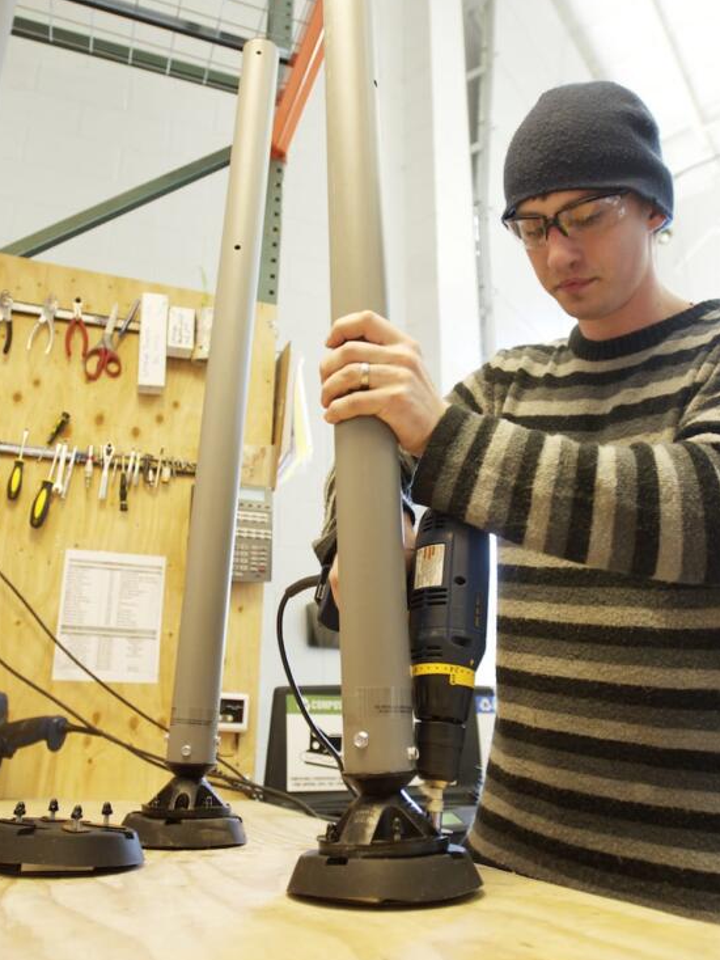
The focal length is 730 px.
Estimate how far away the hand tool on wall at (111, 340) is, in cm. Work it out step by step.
Edges: (138, 299), (115, 378)
Physical size parallel to the image plane ≈ 18.4 cm
Apparent size = sqrt((138 - 115)^2 + (378 - 299)^2) = 82 px
Distance = focal length * physical size / apparent size = 730 * 18.4 / 82 = 163.8 cm
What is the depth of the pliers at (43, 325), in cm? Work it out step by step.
Edges: (48, 297), (31, 350)
Physical size parallel to the image plane ≈ 12.3 cm
Apparent size = sqrt((48 - 31)^2 + (350 - 297)^2) = 56 px
Distance = focal length * physical size / apparent size = 730 * 12.3 / 56 = 160.3 cm
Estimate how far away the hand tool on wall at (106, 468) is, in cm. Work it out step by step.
Edges: (109, 443), (101, 500)
Physical size parallel to the image plane ≈ 12.2 cm
Apparent size = sqrt((109 - 101)^2 + (500 - 443)^2) = 58 px
Distance = focal length * physical size / apparent size = 730 * 12.2 / 58 = 153.6 cm
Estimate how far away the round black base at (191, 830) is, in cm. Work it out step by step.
Edges: (123, 824), (244, 828)
Physical size parallel to the image plane ≈ 11.0 cm
Apparent size = sqrt((244 - 123)^2 + (828 - 824)^2) = 121 px
Distance = focal length * physical size / apparent size = 730 * 11.0 / 121 = 66.4 cm
